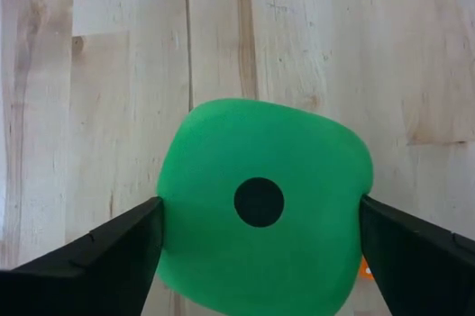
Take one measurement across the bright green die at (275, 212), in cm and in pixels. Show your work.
Actual size ≈ 6.9 cm
Opposite edges: (160, 195), (358, 225)
Size in pixels = √((358 − 160)² + (225 − 195)²) = 200 px
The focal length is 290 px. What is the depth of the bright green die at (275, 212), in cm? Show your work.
Distance from the camera = focal length × actual size ÷ size in pixels = 290 × 6.9 ÷ 200 = 10.0 cm
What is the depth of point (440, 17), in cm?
18.3
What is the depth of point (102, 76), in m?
0.20
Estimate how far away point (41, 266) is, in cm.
5.8
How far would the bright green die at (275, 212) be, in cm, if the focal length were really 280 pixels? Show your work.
Distance from the camera = focal length × actual size ÷ size in pixels = 280 × 6.9 ÷ 200 = 9.7 cm
